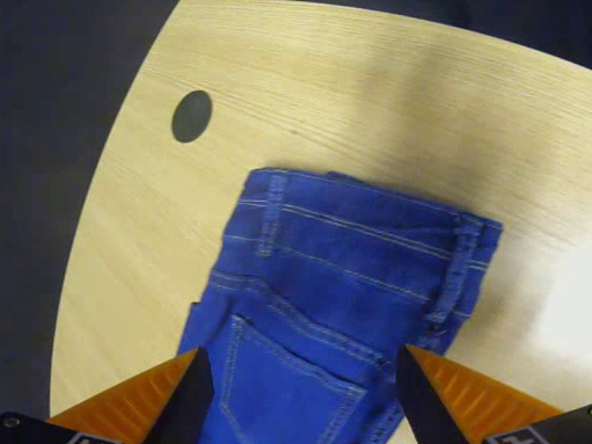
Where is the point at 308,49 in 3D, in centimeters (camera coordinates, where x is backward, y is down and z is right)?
(-26.6, -15.5, 1.0)

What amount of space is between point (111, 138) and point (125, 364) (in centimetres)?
30.9

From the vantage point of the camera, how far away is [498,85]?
18.7 cm

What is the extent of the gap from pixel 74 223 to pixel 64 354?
250 mm

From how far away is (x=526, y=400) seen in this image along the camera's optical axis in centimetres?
8.5

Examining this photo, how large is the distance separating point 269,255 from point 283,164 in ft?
0.254

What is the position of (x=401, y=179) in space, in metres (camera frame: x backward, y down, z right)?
(-0.221, -0.029, 0.065)

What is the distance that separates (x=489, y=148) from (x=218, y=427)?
1.018ft

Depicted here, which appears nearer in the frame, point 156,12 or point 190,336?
point 190,336

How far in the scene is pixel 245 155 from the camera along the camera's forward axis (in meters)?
0.291

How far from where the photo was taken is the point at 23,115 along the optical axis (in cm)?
28.6

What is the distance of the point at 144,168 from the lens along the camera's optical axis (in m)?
0.368

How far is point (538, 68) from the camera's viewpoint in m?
0.172

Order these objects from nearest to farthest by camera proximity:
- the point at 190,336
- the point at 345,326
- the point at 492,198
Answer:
the point at 492,198, the point at 345,326, the point at 190,336

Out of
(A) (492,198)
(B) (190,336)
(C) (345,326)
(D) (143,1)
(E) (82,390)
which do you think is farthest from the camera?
(E) (82,390)

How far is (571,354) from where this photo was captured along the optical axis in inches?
6.02

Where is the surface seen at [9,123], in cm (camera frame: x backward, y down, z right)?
(-27.6, -10.6, -28.5)

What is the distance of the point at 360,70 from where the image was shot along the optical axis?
241mm

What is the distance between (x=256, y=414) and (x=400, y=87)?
0.931 feet

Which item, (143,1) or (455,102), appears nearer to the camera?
(455,102)

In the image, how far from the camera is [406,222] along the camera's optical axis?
0.667ft

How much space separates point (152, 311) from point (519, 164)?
342 mm

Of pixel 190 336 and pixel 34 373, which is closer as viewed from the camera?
pixel 190 336
